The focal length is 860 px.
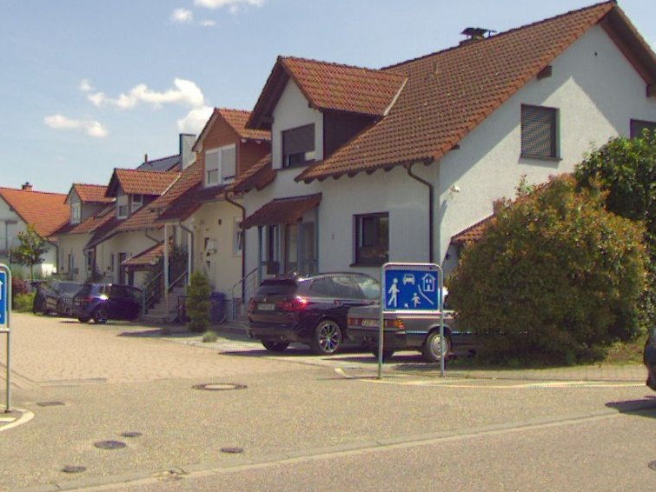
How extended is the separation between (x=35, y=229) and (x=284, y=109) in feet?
94.1

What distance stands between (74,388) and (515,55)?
53.0 feet

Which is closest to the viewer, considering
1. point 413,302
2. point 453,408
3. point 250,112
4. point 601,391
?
point 453,408

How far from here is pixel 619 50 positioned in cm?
2535

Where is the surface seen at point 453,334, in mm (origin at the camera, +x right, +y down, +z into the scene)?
(2254, 1582, 16783)

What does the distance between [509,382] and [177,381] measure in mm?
4310

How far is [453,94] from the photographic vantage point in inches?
901

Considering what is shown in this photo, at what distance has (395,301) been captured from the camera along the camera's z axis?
43.8ft

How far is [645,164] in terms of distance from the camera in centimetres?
1580

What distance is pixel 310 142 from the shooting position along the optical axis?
81.2 feet

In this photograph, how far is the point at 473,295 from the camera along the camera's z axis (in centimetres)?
1463

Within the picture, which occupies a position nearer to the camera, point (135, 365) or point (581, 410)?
point (581, 410)

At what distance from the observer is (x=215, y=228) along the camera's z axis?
31047 mm

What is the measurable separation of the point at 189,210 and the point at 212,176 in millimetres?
1895

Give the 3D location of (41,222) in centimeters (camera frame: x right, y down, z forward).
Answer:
(-1987, -154, 5718)

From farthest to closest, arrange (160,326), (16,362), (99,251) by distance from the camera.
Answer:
(99,251) > (160,326) > (16,362)

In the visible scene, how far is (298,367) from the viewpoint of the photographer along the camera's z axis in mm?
13465

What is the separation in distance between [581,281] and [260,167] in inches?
527

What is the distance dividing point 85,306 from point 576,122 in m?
18.3

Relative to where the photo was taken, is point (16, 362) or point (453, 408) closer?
point (453, 408)

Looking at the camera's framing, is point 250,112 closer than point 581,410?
No

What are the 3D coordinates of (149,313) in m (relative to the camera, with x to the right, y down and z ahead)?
(-6.45, 2.37, 30.46)

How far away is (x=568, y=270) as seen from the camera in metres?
14.8
